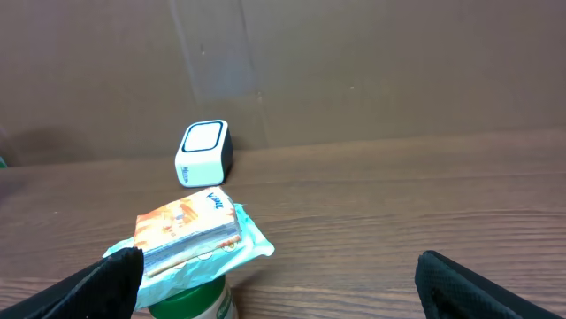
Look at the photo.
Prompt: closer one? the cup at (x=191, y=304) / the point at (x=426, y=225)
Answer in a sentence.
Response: The nearer to the camera, of the cup at (x=191, y=304) and the point at (x=426, y=225), is the cup at (x=191, y=304).

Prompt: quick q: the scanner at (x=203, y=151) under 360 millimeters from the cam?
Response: no

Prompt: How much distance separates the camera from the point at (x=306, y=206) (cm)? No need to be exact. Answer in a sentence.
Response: Measured from the camera, the point at (x=306, y=206) is 43 centimeters away.

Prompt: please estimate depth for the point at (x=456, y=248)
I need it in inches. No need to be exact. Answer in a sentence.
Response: The point at (x=456, y=248) is at a depth of 12 inches.

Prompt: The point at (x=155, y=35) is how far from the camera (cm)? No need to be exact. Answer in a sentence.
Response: From where the picture was taken, the point at (x=155, y=35) is about 58 centimeters away.

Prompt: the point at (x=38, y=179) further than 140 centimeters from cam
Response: no

